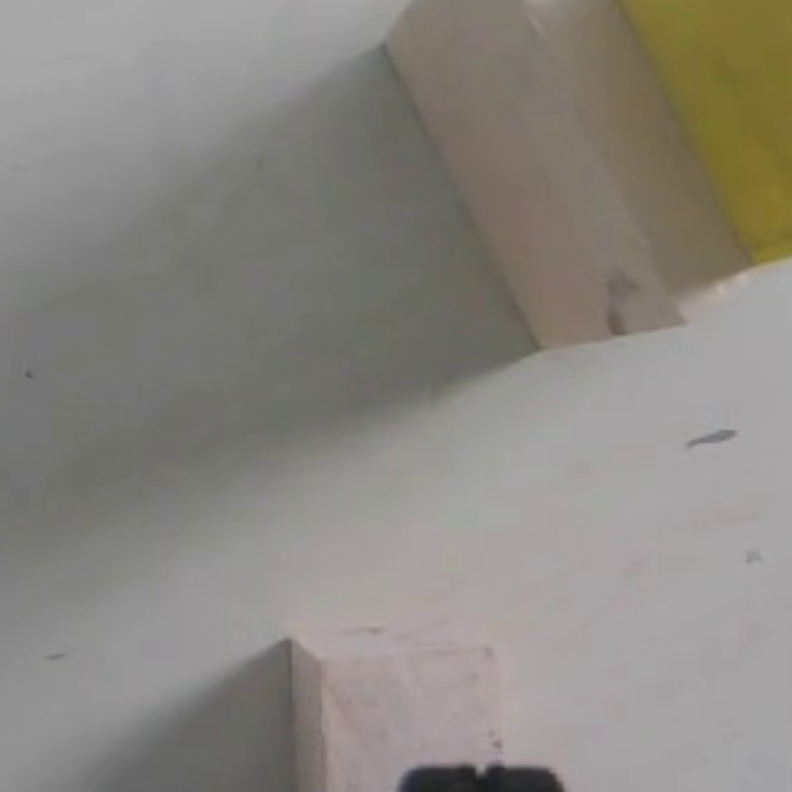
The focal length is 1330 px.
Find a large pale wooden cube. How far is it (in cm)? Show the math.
Position in the image: (385, 706)
Endpoints: (295, 744), (500, 732)
Apparent size = sqrt((500 - 295)^2 + (744 - 732)^2) = 205 px
True size ≈ 4.6 cm
Distance from the camera = focal length * true size / apparent size = 1330 * 4.6 / 205 = 29.8 cm
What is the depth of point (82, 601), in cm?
29.2
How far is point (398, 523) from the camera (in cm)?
31.1
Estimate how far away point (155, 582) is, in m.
0.296
